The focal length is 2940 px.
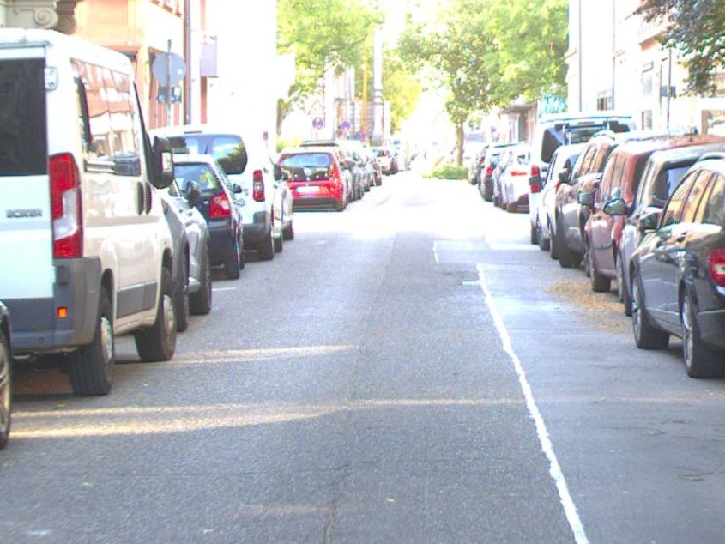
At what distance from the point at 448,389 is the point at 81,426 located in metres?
2.85

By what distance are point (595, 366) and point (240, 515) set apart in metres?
8.04

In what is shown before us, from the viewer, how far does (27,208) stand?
16940 mm

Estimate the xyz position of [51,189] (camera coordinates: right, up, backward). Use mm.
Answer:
(-1779, 469, -16883)

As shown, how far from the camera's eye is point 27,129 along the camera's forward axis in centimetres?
1687

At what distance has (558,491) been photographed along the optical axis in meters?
12.8

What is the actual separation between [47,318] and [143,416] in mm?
1041

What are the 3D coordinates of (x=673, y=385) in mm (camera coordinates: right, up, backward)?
(1944, -705, -18364)

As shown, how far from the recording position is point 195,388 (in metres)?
18.1

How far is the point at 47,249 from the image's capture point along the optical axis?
16.9 m

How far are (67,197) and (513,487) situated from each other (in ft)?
16.1

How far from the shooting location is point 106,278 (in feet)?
55.7

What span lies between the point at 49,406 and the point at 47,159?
1411mm

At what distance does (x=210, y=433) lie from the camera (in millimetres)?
15183

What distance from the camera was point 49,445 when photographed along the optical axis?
14819 mm

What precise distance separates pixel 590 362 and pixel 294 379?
2511 millimetres

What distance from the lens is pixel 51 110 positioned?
16.8 meters

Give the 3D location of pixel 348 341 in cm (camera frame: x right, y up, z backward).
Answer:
(-10, -52, -2209)

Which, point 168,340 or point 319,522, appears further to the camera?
point 168,340
